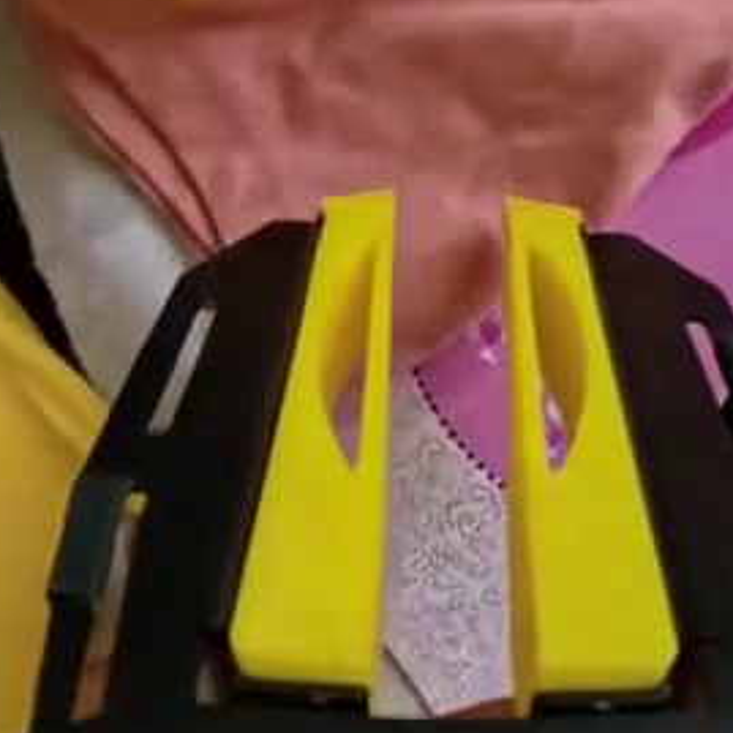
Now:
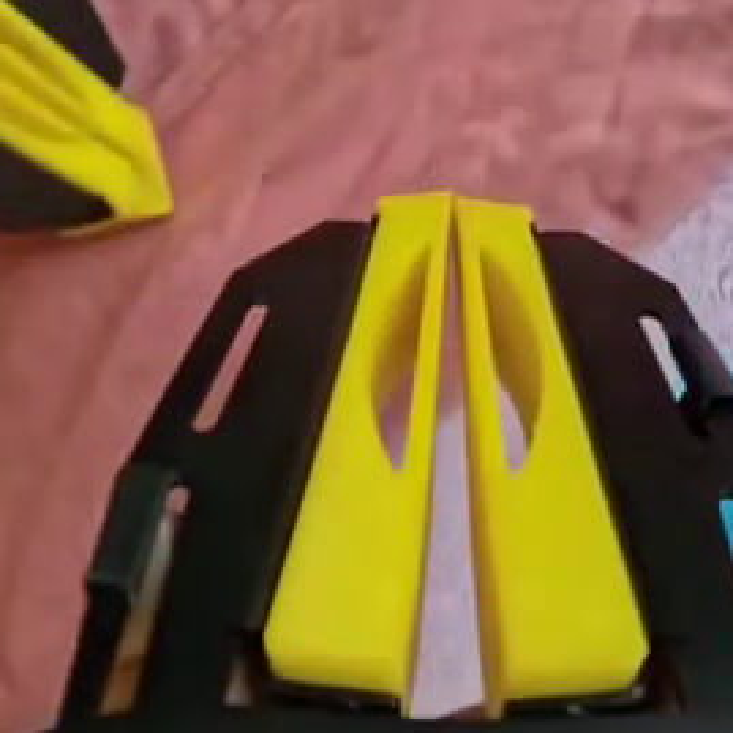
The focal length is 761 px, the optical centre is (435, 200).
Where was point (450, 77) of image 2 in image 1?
out of view
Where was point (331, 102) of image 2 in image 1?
out of view
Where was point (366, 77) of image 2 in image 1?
out of view
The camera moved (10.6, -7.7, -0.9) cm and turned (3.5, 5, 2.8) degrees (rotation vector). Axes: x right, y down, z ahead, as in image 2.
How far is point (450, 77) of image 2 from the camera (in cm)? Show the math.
Match in image 1: out of view, so can't triangulate
Depth by eye ≈ 18.4 cm
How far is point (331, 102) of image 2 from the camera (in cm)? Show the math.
Match in image 1: out of view, so can't triangulate
Depth by eye ≈ 18.9 cm
